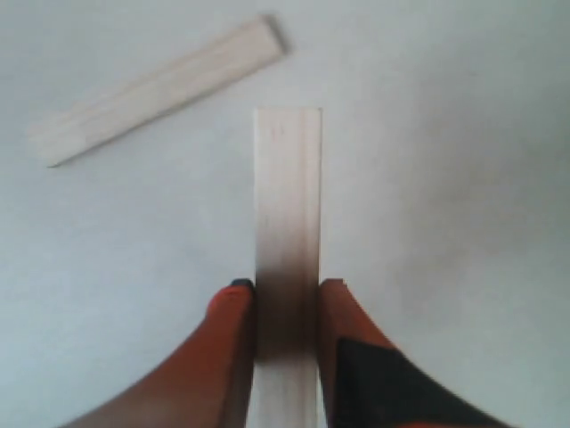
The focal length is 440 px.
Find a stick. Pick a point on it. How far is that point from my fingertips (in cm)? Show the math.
Where the fingertips would meet: at (289, 311), depth ≈ 12.0 cm
Stick: at (62, 137), depth ≈ 17.4 cm
Ahead = object depth - fingertip depth = 17.4 - 12.0 = 5.4 cm
Right of the fingertips ≈ -8.9 cm
Down from the fingertips ≈ -5.4 cm
Distance = √(ahead² + right² + down²) = √(5.4² + (-8.9)² + (-5.4)²) = 11.7 cm
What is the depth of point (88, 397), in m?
0.187
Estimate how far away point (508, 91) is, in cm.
18.5
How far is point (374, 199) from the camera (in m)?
0.185
